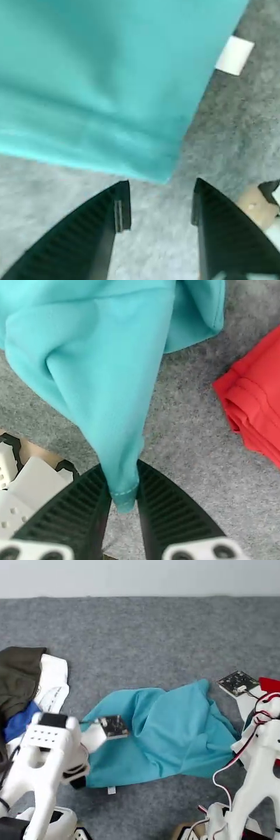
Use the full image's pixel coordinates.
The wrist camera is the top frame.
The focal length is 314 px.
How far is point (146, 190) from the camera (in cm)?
16.1
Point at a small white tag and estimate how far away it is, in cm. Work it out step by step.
Position in the image: (235, 56)
Endpoints: (222, 50), (246, 61)
Size in the image = √((246 − 222)² + (61 − 50)²) = 26 px
Physical size ≈ 1.1 cm
Distance = focal length × physical size ÷ size in the image = 314 × 1.1 ÷ 26 = 13.3 cm
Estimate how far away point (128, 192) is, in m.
0.126
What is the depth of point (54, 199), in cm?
15.5
